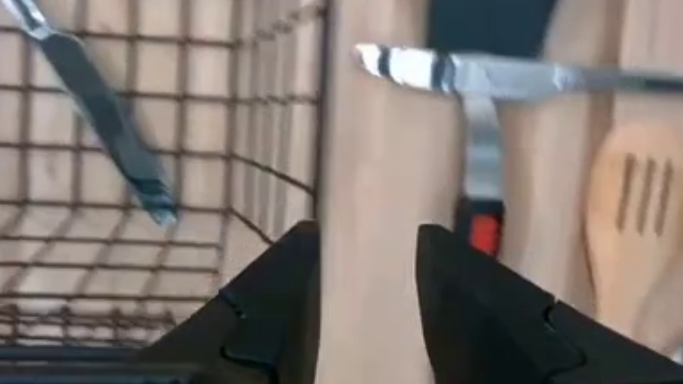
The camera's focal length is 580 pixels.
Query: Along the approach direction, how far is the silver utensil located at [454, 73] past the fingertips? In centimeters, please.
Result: 19.8 cm along the approach axis.
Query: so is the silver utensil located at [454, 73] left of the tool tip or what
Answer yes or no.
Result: No.
